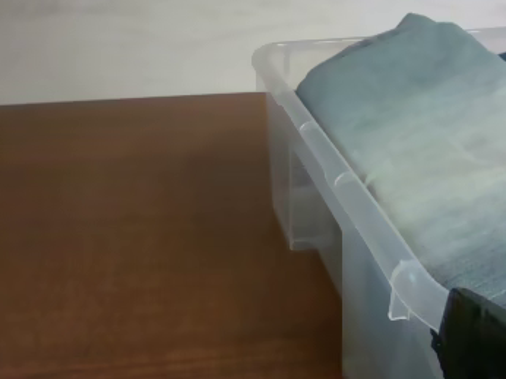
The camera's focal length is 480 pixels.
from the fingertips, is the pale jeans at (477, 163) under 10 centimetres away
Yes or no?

no

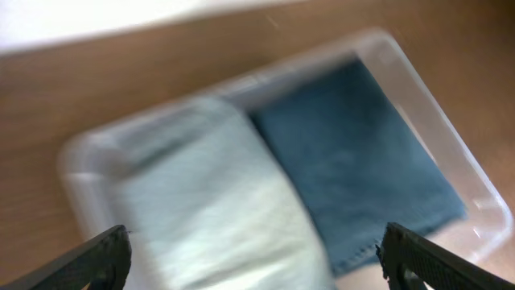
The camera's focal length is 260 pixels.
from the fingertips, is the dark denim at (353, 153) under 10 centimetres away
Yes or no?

no

